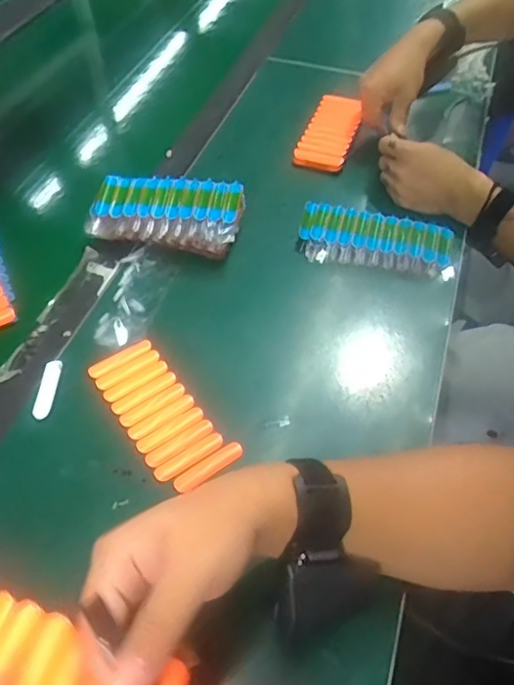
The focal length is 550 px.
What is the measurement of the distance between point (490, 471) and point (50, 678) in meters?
0.302

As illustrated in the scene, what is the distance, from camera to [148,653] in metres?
0.257

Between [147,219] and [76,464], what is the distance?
10.74 inches

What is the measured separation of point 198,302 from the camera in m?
0.624

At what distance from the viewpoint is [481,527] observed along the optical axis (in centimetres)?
37.7

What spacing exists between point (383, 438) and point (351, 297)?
16.5cm

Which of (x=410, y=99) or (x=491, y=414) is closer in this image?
(x=410, y=99)

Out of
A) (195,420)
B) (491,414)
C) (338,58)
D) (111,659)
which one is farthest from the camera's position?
(338,58)

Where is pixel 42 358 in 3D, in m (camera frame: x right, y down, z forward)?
(-0.203, 0.015, 0.518)

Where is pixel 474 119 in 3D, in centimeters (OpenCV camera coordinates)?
(31.1, -32.0, 78.2)

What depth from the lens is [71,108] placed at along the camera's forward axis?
200.4cm

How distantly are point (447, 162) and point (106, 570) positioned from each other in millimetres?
535

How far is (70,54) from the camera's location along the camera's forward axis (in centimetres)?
186.6

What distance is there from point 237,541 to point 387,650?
175 millimetres

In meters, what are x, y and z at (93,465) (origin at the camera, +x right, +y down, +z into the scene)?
(-0.137, 0.103, 0.456)

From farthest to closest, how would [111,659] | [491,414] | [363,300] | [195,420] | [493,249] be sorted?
1. [491,414]
2. [493,249]
3. [363,300]
4. [195,420]
5. [111,659]

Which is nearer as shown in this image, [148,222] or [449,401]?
[148,222]

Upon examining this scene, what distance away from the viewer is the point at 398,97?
2.264 feet

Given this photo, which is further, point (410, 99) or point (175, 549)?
point (410, 99)

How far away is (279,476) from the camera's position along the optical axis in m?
0.338

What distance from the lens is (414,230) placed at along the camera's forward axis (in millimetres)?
616

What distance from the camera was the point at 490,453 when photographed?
0.406m

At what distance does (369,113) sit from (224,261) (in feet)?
0.963
